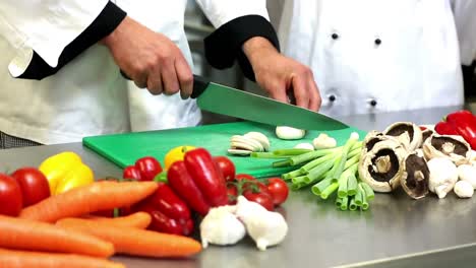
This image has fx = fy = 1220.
Query: Does the width of the red bell pepper at (198, 181) exceed 0.18 feet? Answer yes or no.
Result: Yes.
Query: Does the width of the jacket sleeve cuff at (234, 42) exceed 0.28 feet? Answer yes or no.
Result: Yes.
Query: Does the width of the carrot at (136, 239) exceed 0.2 feet? Answer yes or no.
Result: No.
Query: Does the width of the yellow bell pepper at (65, 172) exceed 0.1 feet? Answer yes or no.
Result: Yes.
